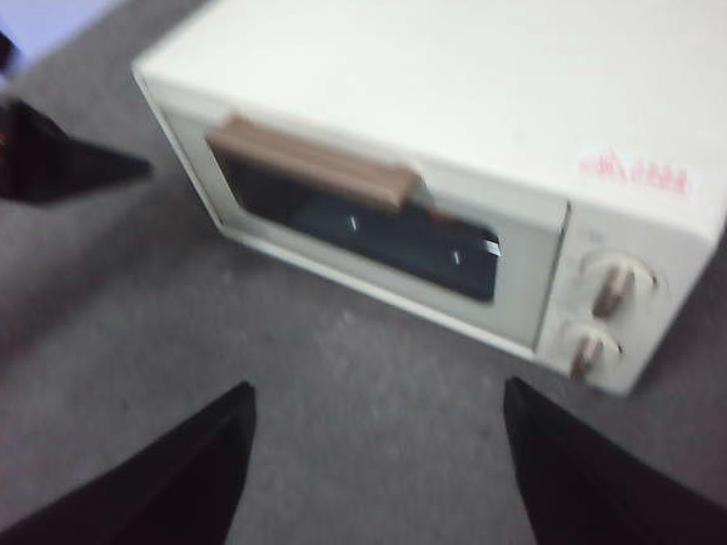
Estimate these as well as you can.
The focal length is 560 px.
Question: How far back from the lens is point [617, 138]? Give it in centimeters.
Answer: 28.1 cm

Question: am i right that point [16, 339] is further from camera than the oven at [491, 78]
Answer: Yes

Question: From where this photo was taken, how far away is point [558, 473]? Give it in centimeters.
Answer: 9.0 cm

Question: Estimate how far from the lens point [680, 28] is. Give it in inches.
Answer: 12.9 in

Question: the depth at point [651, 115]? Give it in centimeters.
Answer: 28.8 cm

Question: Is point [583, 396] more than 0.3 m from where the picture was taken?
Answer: Yes

